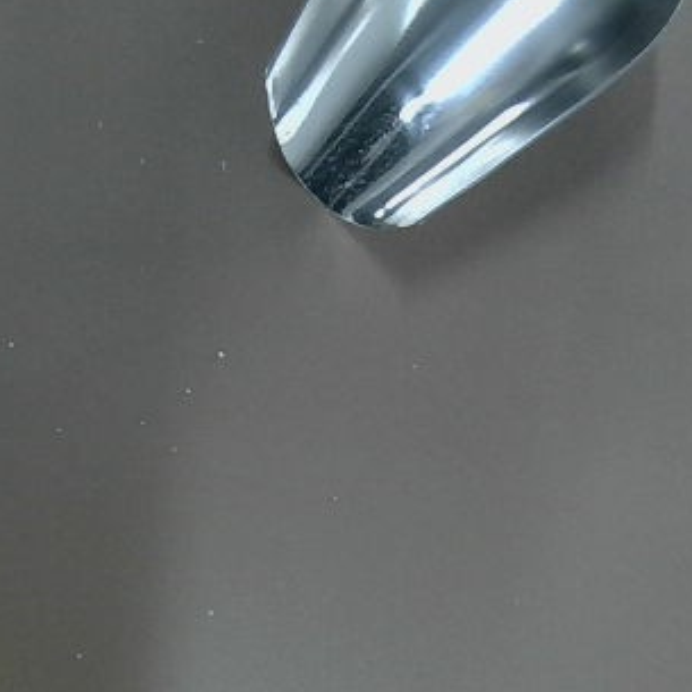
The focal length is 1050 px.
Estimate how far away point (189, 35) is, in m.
0.353
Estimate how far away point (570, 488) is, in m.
0.353
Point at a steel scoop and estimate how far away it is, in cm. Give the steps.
Location: (463, 21)
Edge pixels: (273, 62), (634, 62)
Size in pixels = 634 - 273 = 361 px
True size: about 11.2 cm
Distance from the camera = focal length * true size / size in pixels = 1050 * 11.2 / 361 = 32.6 cm
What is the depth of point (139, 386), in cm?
35.3
